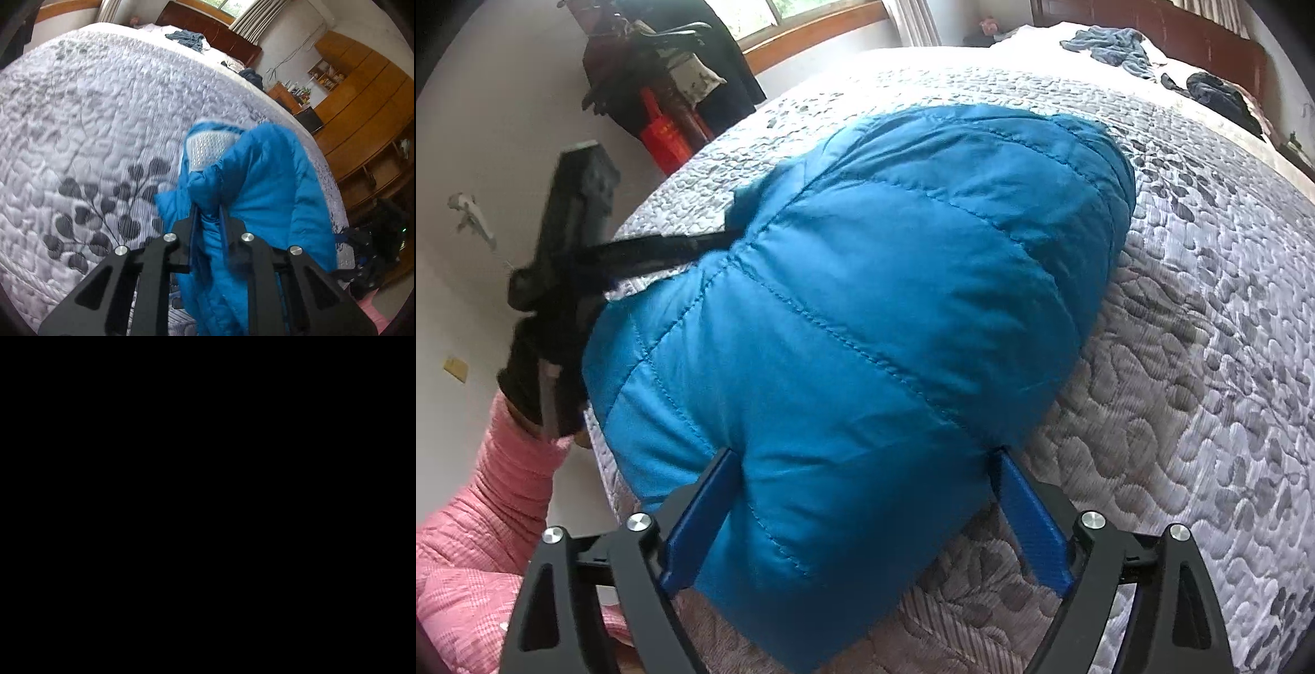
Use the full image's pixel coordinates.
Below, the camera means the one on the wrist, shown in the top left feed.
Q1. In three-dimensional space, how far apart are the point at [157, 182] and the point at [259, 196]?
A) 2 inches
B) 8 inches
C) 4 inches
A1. C

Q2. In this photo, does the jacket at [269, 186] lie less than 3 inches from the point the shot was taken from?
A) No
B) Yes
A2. A

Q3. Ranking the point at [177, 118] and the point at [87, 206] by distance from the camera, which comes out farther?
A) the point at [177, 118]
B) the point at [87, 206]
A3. A

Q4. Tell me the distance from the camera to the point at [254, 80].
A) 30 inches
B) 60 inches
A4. A

